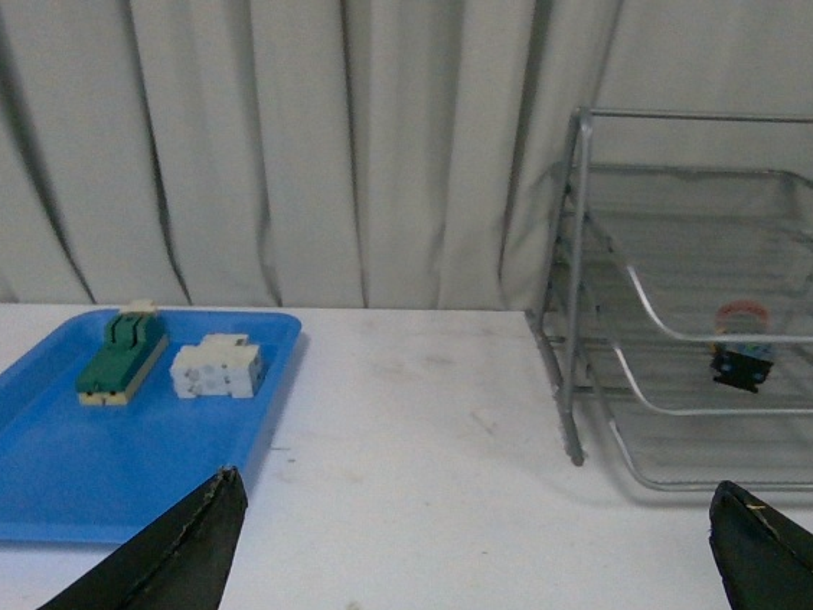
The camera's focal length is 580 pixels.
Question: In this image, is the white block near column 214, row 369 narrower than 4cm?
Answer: No.

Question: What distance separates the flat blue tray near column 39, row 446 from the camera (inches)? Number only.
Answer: 20.4

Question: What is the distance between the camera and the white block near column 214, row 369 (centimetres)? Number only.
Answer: 56.5

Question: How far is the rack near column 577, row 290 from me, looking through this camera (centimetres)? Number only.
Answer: 50.7

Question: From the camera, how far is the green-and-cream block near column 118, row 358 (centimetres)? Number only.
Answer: 58.5

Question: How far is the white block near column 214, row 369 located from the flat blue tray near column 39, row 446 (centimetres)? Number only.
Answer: 16.6

